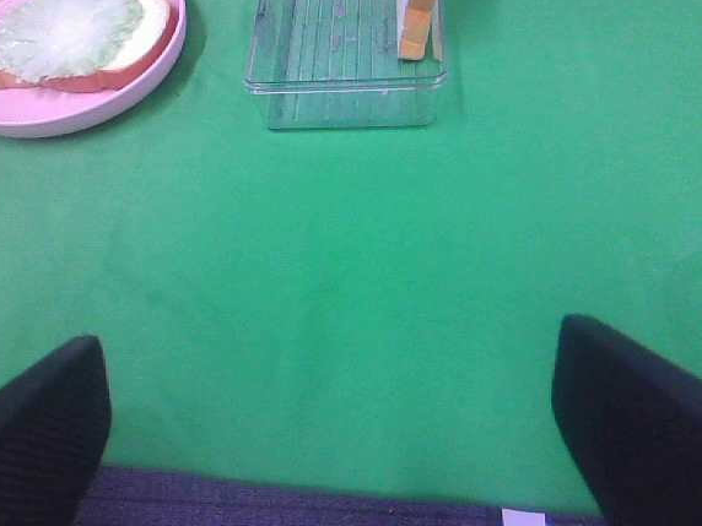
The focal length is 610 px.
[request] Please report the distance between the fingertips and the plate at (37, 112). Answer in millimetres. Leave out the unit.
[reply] 410
